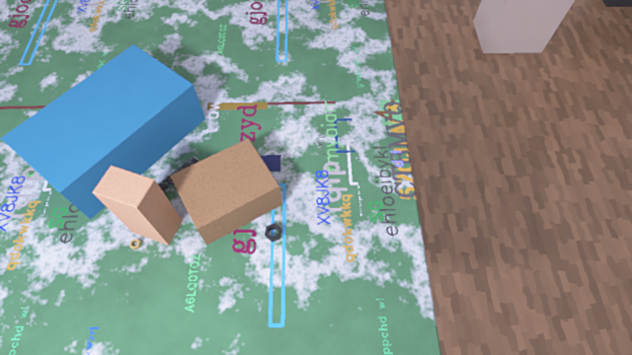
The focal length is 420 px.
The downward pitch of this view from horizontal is 61 degrees.
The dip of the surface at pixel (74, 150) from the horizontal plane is 0 degrees.
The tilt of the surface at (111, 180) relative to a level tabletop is 0 degrees.
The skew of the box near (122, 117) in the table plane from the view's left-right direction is 52 degrees.
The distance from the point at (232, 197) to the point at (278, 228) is 6 centimetres.
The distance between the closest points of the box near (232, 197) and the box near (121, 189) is 1 centimetre.
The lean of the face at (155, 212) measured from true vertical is 0 degrees.
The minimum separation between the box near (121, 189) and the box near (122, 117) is 4 centimetres.
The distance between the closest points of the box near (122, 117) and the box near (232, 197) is 5 centimetres.
